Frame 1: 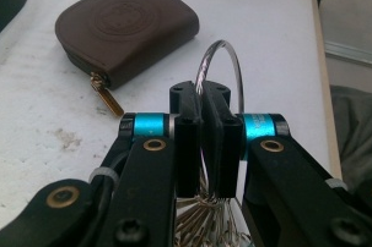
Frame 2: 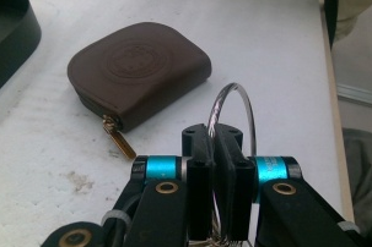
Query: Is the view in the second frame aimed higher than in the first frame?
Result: Yes
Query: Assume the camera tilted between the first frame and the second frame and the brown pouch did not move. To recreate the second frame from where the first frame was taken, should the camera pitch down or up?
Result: Up
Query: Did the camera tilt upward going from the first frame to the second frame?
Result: Yes
